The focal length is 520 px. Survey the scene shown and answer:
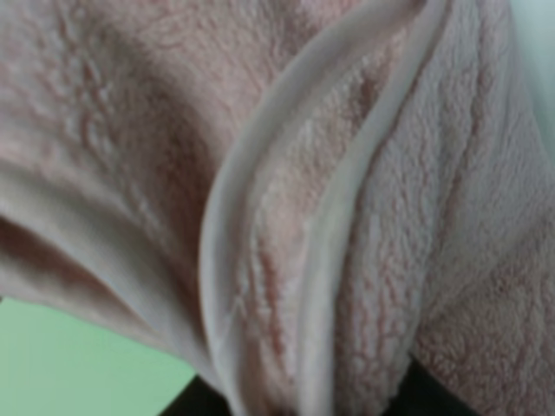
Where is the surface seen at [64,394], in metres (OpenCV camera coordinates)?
(-0.107, 0.090, 0.261)

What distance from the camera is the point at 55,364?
25.8 cm

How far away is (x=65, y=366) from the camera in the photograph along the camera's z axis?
25.8 centimetres

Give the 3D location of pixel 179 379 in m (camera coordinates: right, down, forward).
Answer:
(-0.050, 0.083, 0.260)

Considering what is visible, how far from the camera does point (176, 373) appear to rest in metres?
0.260

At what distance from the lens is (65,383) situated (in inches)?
10.22

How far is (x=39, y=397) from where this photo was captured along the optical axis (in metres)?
0.261

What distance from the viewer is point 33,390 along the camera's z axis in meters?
0.260

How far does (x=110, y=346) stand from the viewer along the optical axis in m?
0.256

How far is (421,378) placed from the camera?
0.089m

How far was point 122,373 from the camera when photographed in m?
0.258

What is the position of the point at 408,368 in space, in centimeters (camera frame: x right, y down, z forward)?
(2.1, 2.7, 9.0)
